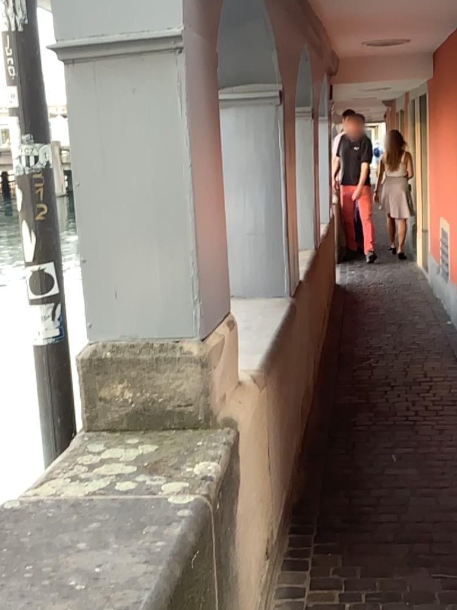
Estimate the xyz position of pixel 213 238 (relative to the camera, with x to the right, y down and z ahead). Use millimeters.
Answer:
(-38, -168, 2423)

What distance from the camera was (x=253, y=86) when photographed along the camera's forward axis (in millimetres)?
4109

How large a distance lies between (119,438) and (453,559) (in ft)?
4.45

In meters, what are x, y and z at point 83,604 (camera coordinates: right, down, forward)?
(-0.23, 0.48, 1.53)

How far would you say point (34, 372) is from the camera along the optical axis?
8.54ft

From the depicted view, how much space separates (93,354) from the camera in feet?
8.04

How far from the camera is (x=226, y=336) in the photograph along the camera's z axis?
272 centimetres

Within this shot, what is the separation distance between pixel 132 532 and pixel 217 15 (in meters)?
2.12

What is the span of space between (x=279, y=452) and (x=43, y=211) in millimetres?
1768

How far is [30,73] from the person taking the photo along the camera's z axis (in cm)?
248

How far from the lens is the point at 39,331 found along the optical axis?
260cm

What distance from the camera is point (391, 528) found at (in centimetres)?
342

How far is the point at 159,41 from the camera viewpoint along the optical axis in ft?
7.59

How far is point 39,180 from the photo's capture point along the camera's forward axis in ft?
8.27

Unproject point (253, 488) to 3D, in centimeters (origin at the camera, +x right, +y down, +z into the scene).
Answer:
(7, 53, 276)
